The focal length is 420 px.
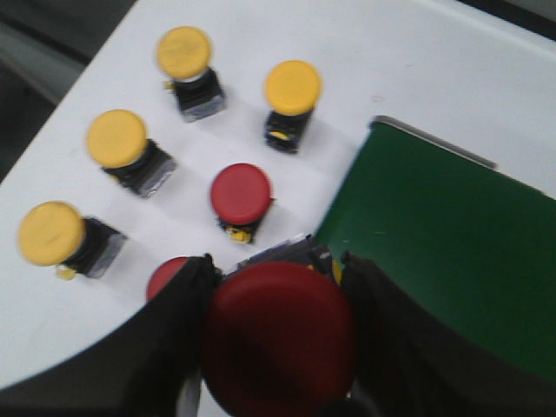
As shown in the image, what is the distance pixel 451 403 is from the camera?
0.06 m

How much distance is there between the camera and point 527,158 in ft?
1.10

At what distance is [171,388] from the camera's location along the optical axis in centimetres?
8.2

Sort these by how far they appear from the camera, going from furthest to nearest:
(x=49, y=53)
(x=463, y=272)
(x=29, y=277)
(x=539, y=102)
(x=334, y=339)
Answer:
(x=49, y=53) → (x=539, y=102) → (x=29, y=277) → (x=463, y=272) → (x=334, y=339)

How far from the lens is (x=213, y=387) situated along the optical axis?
0.10 m

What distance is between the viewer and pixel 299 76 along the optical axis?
0.901 feet

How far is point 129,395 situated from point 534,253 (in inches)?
9.98

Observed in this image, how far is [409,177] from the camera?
26.2cm

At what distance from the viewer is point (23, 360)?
30.3 centimetres

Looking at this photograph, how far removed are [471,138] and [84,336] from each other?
12.91 inches

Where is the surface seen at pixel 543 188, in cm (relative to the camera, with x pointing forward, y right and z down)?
(32.9, 20.3, 0.0)

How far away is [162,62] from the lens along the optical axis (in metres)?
0.28

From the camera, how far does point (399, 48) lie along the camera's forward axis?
0.36m

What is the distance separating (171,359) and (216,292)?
2.9cm

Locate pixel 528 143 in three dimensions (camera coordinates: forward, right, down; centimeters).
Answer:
(33.9, 19.7, -3.6)

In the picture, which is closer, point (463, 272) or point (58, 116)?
point (463, 272)

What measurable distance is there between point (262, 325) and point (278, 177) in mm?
237

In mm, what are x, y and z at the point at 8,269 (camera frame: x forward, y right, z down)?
(320, -201, 60)

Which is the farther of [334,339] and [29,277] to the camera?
[29,277]

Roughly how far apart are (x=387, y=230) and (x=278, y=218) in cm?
9.8

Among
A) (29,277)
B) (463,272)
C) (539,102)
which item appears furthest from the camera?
(539,102)

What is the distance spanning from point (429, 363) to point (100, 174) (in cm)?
31.8

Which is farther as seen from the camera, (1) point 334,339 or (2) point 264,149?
(2) point 264,149
